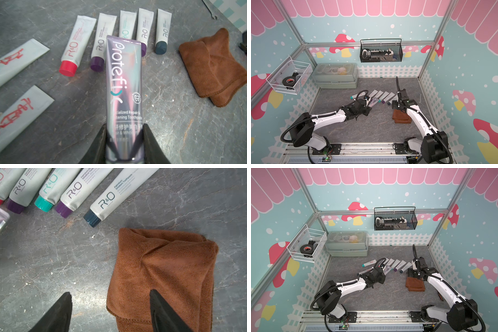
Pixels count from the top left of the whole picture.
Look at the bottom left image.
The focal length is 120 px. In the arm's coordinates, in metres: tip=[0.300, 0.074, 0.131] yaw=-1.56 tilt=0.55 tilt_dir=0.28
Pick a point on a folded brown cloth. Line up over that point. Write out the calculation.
Folded brown cloth: at (170, 265)
Going straight down, the gripper lands at: (119, 274)
Gap right in the image ≈ 0.076 m
Gap up in the image ≈ 0.017 m
Image right, in the arm's axes = (cos(yaw), sin(yaw)) = (cos(-1.56), sin(-1.56)) = (0.011, -1.000)
Image up, in the arm's axes = (-sin(yaw), cos(yaw)) = (1.000, 0.011)
Move = gap right × image right + gap up × image up = 0.076 × (0.011, -1.000) + 0.017 × (1.000, 0.011) = (0.018, -0.076) m
Target = tip + move = (0.300, 0.074) + (0.018, -0.076) = (0.318, -0.002) m
Length of the move = √(0.018² + (-0.076)²) = 0.078 m
Already lined up (within 0.02 m)? 0.078 ≥ 0.02, so no
